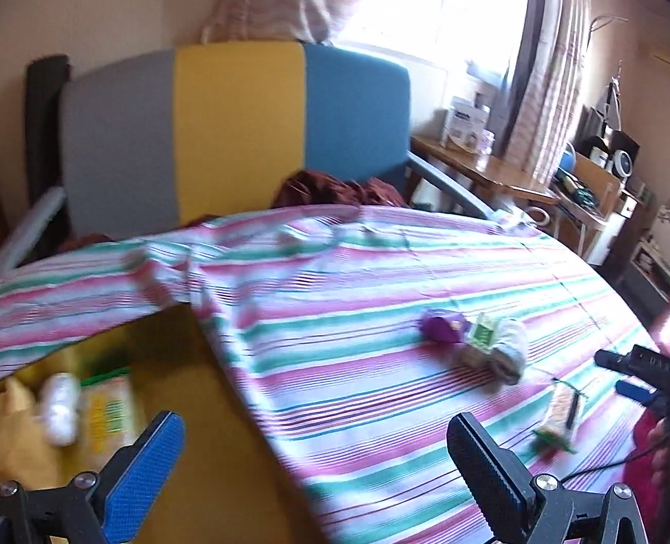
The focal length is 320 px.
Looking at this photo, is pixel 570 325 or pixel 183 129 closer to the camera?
pixel 570 325

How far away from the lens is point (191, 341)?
286 mm

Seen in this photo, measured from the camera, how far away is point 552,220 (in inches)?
62.20

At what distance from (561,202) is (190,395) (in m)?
1.954

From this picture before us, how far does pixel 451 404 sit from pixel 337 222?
0.330 m

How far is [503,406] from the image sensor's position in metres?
0.290

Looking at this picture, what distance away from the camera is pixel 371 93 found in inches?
35.75

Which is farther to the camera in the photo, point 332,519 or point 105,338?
point 105,338

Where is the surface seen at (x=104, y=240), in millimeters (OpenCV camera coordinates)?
(-549, -99, 616)

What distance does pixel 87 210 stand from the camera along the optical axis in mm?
733

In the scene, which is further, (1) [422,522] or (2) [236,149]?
(2) [236,149]

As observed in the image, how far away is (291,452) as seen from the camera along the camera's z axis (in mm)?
216

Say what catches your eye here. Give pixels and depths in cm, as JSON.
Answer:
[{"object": "glossy gold metal tin", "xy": [235, 479], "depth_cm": 19.5}]

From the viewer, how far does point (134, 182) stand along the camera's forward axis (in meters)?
0.761

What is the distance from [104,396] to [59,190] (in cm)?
84.3

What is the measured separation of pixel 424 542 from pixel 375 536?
0.042 meters

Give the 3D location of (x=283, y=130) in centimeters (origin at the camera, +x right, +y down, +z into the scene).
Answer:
(-14.4, -42.1, 86.0)

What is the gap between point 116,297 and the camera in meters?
0.331
